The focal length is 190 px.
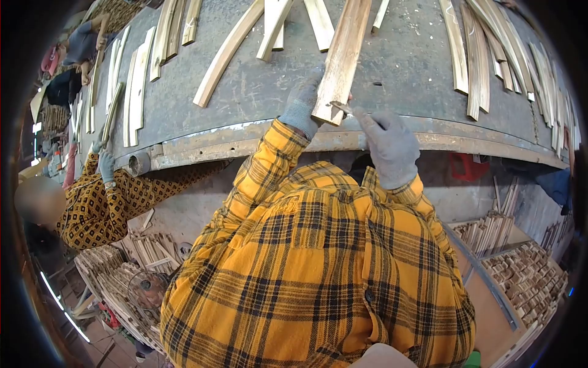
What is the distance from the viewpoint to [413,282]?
5.81 inches

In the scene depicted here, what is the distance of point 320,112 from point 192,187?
1.628 meters

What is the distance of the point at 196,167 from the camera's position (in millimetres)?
1007

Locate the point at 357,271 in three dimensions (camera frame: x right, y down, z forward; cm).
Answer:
(5.4, 7.3, 15.7)

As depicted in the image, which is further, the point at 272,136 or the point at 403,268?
the point at 272,136

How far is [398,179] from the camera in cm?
25.0

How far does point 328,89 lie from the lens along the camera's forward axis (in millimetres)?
249

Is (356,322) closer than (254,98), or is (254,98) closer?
(356,322)

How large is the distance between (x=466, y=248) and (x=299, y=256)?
1133 millimetres

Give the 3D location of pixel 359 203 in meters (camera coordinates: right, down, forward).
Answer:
(0.067, 0.013, 0.202)

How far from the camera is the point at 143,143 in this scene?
51.8 cm

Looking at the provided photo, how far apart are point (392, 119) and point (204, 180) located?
1.583 meters

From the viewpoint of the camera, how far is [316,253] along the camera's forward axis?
0.528ft

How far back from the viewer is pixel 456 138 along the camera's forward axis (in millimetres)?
358

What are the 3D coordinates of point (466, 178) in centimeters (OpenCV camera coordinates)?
(112.8, -9.5, 89.8)

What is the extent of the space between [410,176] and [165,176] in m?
0.998

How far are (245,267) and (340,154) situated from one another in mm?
1201

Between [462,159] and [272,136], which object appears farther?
[462,159]

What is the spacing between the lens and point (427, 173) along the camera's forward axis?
1160mm

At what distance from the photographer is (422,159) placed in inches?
45.48

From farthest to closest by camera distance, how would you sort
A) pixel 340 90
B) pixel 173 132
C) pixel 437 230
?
1. pixel 173 132
2. pixel 437 230
3. pixel 340 90

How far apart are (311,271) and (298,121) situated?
0.622 feet

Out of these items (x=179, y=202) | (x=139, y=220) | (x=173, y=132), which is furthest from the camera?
(x=139, y=220)
